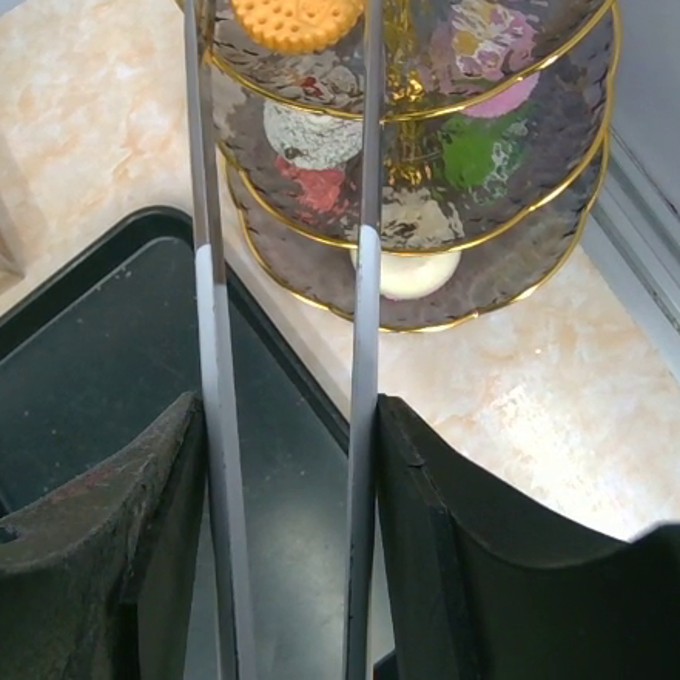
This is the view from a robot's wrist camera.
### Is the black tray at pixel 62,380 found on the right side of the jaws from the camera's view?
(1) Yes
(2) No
(2)

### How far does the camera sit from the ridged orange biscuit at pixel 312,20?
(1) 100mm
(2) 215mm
(2)

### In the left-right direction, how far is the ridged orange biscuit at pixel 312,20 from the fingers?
right: 3mm

